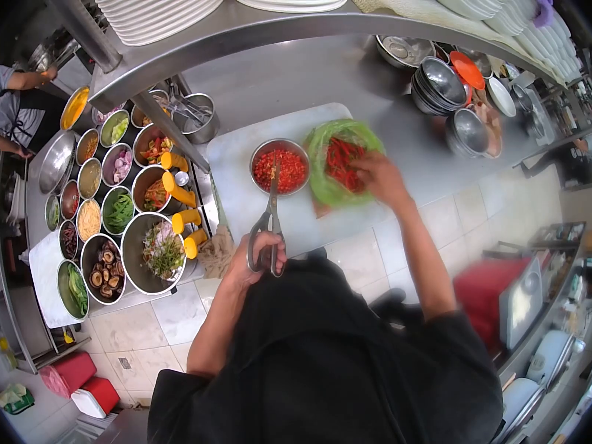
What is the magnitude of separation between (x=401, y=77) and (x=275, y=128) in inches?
23.17

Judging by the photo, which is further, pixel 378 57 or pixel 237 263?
pixel 378 57

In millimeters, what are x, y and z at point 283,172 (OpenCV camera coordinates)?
(-28, -108, 492)

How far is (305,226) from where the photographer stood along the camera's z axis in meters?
0.544

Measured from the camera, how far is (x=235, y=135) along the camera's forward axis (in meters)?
0.531

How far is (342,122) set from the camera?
17.68 inches

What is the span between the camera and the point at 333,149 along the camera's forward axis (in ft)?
1.690

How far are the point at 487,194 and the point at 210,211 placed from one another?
2165 mm

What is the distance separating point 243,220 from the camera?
0.514 m

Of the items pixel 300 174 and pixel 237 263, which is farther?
pixel 300 174

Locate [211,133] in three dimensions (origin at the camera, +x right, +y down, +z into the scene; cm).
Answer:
(-22.5, -23.6, 54.2)

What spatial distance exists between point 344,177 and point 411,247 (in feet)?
0.693

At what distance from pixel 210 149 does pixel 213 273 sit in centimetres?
30.9

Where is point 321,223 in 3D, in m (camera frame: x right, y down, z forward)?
(0.060, 0.004, 0.527)

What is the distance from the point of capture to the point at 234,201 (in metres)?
0.516

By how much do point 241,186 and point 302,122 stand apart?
235 mm

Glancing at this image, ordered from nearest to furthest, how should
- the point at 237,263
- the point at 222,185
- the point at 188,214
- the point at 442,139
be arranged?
the point at 237,263
the point at 188,214
the point at 222,185
the point at 442,139

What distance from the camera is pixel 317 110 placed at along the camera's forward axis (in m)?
0.575

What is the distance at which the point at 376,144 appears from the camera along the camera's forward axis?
47.4 cm

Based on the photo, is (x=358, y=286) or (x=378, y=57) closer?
(x=378, y=57)

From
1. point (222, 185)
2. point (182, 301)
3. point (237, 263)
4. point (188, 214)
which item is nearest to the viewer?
point (237, 263)

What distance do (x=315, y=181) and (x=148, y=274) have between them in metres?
0.480

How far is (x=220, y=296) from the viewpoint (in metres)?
0.368
